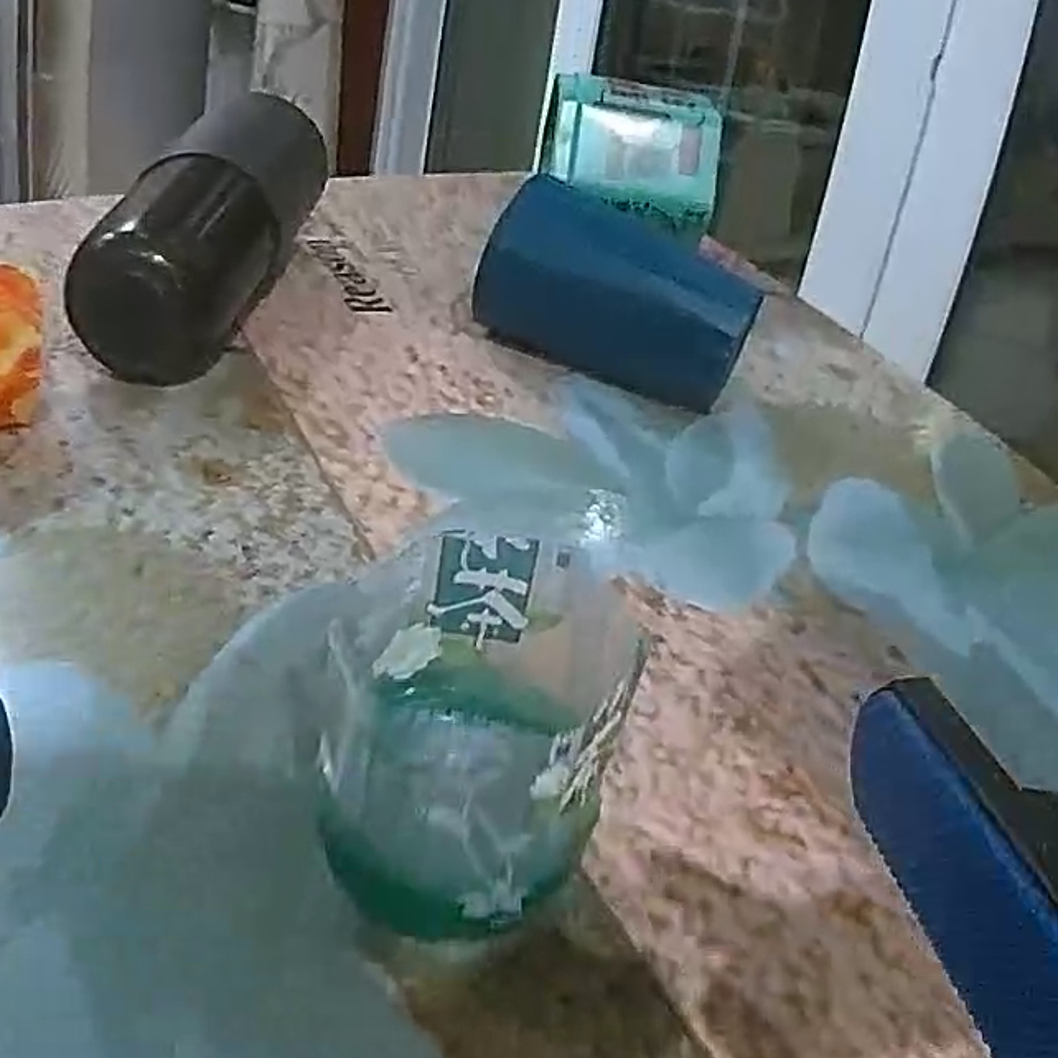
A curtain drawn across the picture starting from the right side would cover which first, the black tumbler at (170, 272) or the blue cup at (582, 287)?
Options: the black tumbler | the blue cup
the blue cup
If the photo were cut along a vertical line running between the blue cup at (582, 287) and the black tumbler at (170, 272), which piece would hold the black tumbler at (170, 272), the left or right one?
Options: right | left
left
